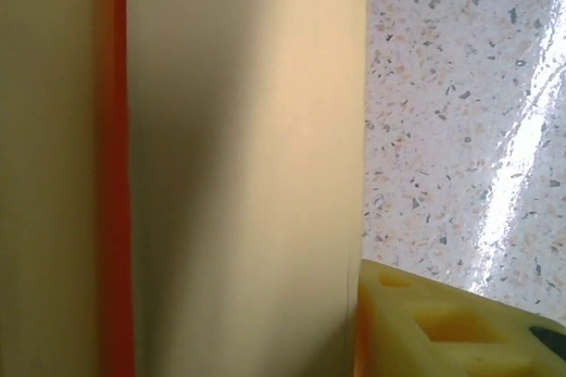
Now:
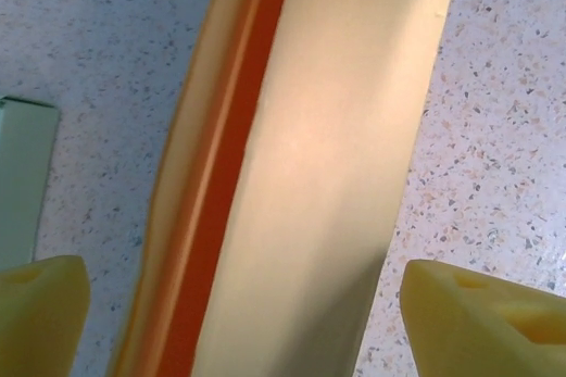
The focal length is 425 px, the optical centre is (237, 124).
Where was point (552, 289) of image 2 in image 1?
[446, 245]
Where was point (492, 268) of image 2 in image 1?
[385, 238]
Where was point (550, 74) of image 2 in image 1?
[406, 14]
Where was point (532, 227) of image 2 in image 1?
[417, 185]
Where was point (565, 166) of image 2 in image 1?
[438, 112]
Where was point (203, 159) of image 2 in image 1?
moved
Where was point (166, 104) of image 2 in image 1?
hidden
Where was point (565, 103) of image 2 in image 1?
[427, 44]
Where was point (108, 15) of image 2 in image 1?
out of view
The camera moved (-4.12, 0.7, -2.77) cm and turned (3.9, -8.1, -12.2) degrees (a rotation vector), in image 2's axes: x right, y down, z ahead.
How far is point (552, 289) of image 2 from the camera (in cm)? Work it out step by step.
Match in image 1: (446, 245)
Lens distortion: small
Corrected for the turn = (446, 245) rotated by (-3.9, 8.1, 12.2) degrees = (495, 342)
Disparity in x = 495 - 552 = -57 px
Pixels from centre = 495 - 237 = 258 px
Depth = (focal length · move right - pixels from centre · move ahead) / disparity = (425 · (-4.12) - 258 · (-2.77)) / (-57) = (-1751 - (-714.66)) / (-57) = -1036.34 / (-57) = 18.2 cm
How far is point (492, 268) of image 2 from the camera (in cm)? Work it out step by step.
Match in image 1: (385, 238)
Lens distortion: small
Corrected for the turn = (385, 238) rotated by (-3.9, 8.1, 12.2) degrees = (427, 315)
Disparity in x = 427 - 492 = -65 px
Pixels from centre = 427 - 237 = 190 px
Depth = (focal length · move right - pixels from centre · move ahead) / disparity = (425 · (-4.12) - 190 · (-2.77)) / (-65) = (-1751 - (-526.3)) / (-65) = -1224.7 / (-65) = 18.8 cm
